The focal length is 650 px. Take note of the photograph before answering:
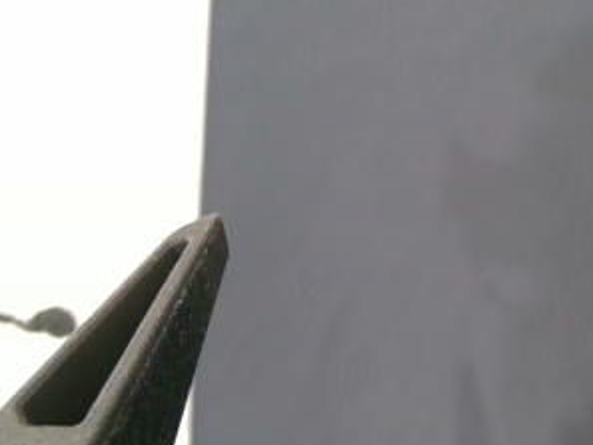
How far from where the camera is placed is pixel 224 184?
420 millimetres

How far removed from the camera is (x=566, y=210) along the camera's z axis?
32.1cm

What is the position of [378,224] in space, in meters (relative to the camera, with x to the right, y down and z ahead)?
(0.048, 0.001, 0.368)

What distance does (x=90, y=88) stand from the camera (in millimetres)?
488

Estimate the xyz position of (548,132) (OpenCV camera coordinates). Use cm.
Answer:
(13.5, -4.9, 33.3)

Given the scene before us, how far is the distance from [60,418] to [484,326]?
0.905 ft

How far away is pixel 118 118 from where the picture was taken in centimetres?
47.1

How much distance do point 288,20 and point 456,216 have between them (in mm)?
170

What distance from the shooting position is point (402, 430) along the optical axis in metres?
0.339

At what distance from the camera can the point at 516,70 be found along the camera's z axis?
0.348 m

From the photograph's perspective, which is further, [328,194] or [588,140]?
[328,194]

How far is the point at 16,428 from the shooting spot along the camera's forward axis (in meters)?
0.081

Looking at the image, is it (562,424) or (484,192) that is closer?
(562,424)

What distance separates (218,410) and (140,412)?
317mm

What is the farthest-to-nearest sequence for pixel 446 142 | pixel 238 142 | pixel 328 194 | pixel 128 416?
pixel 238 142
pixel 328 194
pixel 446 142
pixel 128 416

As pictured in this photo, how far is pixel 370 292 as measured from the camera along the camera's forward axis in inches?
14.28

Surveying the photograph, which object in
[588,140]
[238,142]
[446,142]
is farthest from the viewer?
[238,142]

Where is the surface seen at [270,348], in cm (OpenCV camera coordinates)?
(-1.4, 7.4, 38.4)

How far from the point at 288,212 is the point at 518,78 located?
15.4 cm

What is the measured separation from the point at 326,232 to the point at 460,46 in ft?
0.432

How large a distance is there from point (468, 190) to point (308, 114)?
0.112 m

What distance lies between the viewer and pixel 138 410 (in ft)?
0.285
